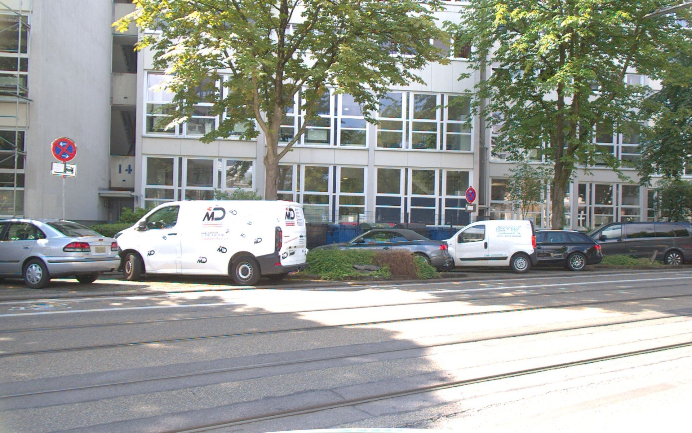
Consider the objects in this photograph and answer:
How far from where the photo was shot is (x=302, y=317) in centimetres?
856

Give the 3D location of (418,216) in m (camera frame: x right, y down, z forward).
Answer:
(2.90, 0.14, 25.11)

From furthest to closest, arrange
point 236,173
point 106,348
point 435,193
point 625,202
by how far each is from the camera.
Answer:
1. point 625,202
2. point 236,173
3. point 435,193
4. point 106,348

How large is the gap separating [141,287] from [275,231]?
310 cm

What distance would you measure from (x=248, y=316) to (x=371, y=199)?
21.3 m

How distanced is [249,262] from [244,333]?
649 cm

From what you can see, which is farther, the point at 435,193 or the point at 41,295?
the point at 435,193

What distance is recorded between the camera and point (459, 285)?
13.8 m

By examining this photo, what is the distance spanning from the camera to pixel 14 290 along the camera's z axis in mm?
11421

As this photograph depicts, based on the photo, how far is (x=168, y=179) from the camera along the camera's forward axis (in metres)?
30.9

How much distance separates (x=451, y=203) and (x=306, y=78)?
15056 millimetres

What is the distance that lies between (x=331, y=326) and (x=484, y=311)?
9.44 feet

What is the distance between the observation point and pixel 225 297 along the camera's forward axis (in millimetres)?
10773

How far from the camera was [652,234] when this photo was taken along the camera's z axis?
81.2ft

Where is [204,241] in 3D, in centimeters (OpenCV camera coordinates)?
(-347, 65, 1376)

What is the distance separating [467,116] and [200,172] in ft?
48.6

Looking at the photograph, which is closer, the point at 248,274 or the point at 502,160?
the point at 248,274

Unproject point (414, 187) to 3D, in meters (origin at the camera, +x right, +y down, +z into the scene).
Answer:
(3.71, -1.46, 34.32)

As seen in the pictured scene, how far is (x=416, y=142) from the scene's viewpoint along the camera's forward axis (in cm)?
3439

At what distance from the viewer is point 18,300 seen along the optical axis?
10.1 meters

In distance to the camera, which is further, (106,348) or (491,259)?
(491,259)

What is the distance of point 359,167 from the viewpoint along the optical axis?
103ft

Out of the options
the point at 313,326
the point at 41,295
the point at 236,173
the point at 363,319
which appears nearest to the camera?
the point at 313,326
